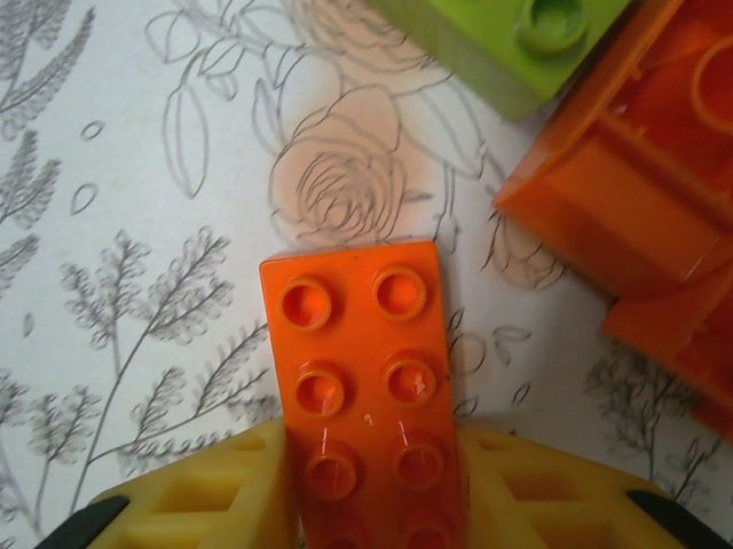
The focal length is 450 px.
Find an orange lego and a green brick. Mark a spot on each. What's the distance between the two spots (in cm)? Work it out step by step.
Orange lego: pixel (355, 315), depth: about 7.9 cm
Green brick: pixel (515, 50), depth: about 6.5 cm
Difference across the image: about 4.7 cm
Depth difference = 7.9 - 6.5 = 1.4 cm
Distance = sqrt(difference across the image^2 + depth difference^2) = sqrt(4.7^2 + 1.4^2) = 4.9 cm
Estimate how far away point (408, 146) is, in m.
0.085
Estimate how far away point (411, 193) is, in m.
0.087
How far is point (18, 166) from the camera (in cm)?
8.6
